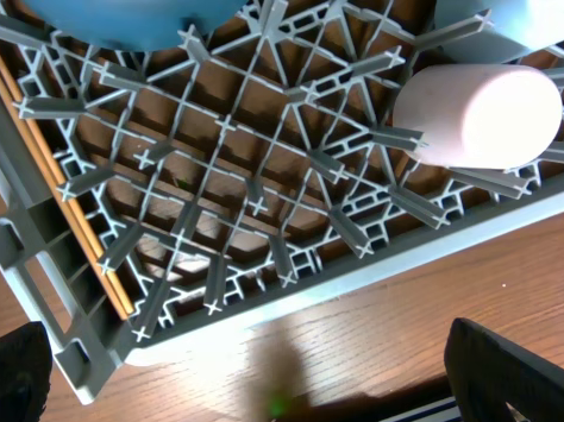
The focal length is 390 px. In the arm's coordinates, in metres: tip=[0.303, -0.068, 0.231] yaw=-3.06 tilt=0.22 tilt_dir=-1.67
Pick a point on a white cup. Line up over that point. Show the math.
White cup: pixel (484, 108)
Spot straight below the gripper: (239, 193)
Gap right in the picture ≈ 0.135 m
Gap up in the picture ≈ 0.066 m
Picture right, in the arm's axes = (cos(yaw), sin(yaw)) = (cos(-3.06), sin(-3.06)) = (-0.997, -0.082)
Picture up, in the arm's axes = (-sin(yaw), cos(yaw)) = (0.082, -0.997)
Move = gap right × picture right + gap up × picture up = 0.135 × (-0.997, -0.082) + 0.066 × (0.082, -0.997) = (-0.129, -0.077) m
Target = tip + move = (0.303, -0.068) + (-0.129, -0.077) = (0.174, -0.145) m
Length of the move = √((-0.129)² + (-0.077)²) = 0.150 m
Lined up before the move (within 0.02 m)? 0.150 ≥ 0.02, so no
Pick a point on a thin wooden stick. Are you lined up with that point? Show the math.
Thin wooden stick: pixel (27, 126)
Spot straight below the gripper: (239, 193)
Gap right in the picture ≈ -0.161 m
Gap up in the picture ≈ 0.055 m
Picture right, in the arm's axes = (cos(yaw), sin(yaw)) = (cos(-3.06), sin(-3.06)) = (-0.997, -0.082)
Picture up, in the arm's axes = (-sin(yaw), cos(yaw)) = (0.082, -0.997)
Move = gap right × picture right + gap up × picture up = -0.161 × (-0.997, -0.082) + 0.055 × (0.082, -0.997) = (0.165, -0.042) m
Target = tip + move = (0.303, -0.068) + (0.165, -0.042) = (0.468, -0.110) m
Length of the move = √(0.165² + (-0.042)²) = 0.170 m
Lined up (within 0.02 m)? 0.170 ≥ 0.02, so no
